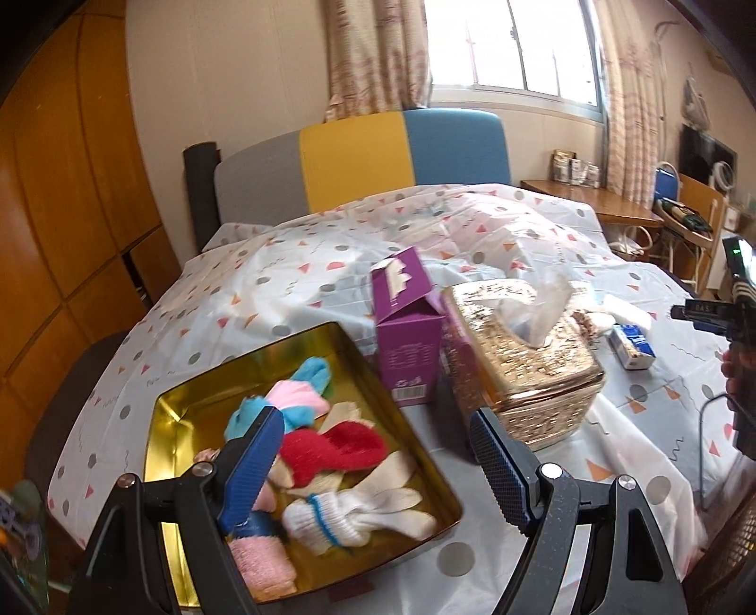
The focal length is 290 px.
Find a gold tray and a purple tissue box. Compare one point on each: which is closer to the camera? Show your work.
Gold tray: pixel (193, 413), depth ~ 33.8 cm
Purple tissue box: pixel (408, 310), depth ~ 25.3 cm
Depths: 25.3 < 33.8
Answer: purple tissue box
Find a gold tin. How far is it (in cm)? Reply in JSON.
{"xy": [539, 391], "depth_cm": 18.9}
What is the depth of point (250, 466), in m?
0.078
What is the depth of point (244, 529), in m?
0.182
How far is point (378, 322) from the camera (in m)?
0.242
